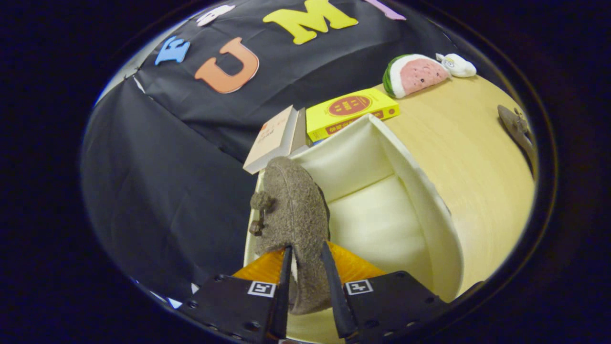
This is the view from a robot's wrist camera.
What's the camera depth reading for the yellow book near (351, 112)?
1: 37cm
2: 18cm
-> 1
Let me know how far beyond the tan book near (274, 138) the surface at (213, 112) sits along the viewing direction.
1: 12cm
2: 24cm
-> 2
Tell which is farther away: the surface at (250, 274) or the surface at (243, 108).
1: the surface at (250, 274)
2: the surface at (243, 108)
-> 2
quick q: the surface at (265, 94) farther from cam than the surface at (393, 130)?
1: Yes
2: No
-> 1
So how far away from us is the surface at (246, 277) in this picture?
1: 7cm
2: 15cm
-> 1
